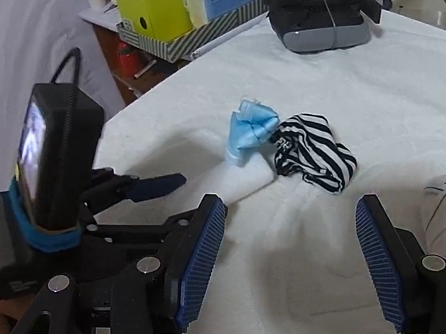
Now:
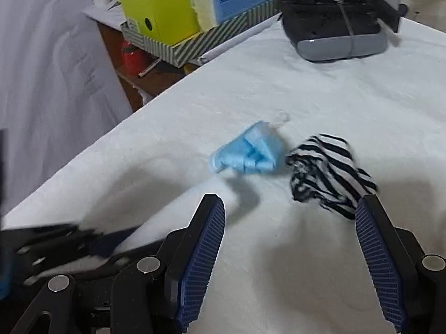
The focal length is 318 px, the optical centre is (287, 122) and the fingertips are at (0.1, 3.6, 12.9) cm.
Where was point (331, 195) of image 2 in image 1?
[313, 169]
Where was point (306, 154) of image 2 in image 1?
[287, 130]
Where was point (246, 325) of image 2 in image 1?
[243, 315]
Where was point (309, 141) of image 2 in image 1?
[290, 119]
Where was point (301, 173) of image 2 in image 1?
[284, 149]
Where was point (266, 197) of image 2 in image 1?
[253, 176]
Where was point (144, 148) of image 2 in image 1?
[141, 134]
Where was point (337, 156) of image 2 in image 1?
[317, 132]
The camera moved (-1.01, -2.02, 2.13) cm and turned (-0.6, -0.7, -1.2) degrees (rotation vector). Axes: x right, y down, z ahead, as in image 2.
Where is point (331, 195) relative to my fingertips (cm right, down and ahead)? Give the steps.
In image 1: (313, 169)
Lens distortion: small
Corrected for the turn = (313, 169) rotated by (0.6, 0.7, 1.2) degrees = (316, 166)
Shift in y = 166 - 195 = -29 px
Pixels from centre = 166 - 122 = 44 px
Depth = (focal length · move down - pixels from centre · move ahead) / shift = (318 · (-2.02) - 44 · 2.13) / (-29) = (-642.36 - 93.72) / (-29) = -736.08 / (-29) = 25.4 cm
Right of the camera ≈ 3.6 cm
Down from the camera ≈ 6.0 cm
From the fingertips = (right, down, depth) - fingertips = (3.6, 6.0, 25.4) - (0.1, 3.6, 12.9) = (3.5, 2.4, 12.5) cm
Between the fingers? no
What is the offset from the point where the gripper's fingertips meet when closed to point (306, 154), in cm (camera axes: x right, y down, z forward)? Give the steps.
In image 1: (287, 130)
Lens distortion: small
Corrected for the turn = (287, 130) rotated by (0.6, 0.7, 1.2) degrees = (291, 127)
Shift in y = 127 - 154 = -27 px
Pixels from centre = 127 - 122 = 5 px
Depth = (focal length · move down - pixels from centre · move ahead) / shift = (318 · (-2.02) - 5 · 2.13) / (-27) = (-642.36 - 10.65) / (-27) = -653.01 / (-27) = 24.2 cm
Right of the camera = (x - centre x) · depth / focal length = (306 - 287) · 24.2 / 318 = 1.4 cm
Down from the camera = (y - centre y) · depth / focal length = (154 - 122) · 24.2 / 318 = 2.4 cm
From the fingertips = (right, down, depth) - fingertips = (1.4, 2.4, 24.2) - (0.1, 3.6, 12.9) = (1.3, -1.2, 11.3) cm
Between the fingers? no
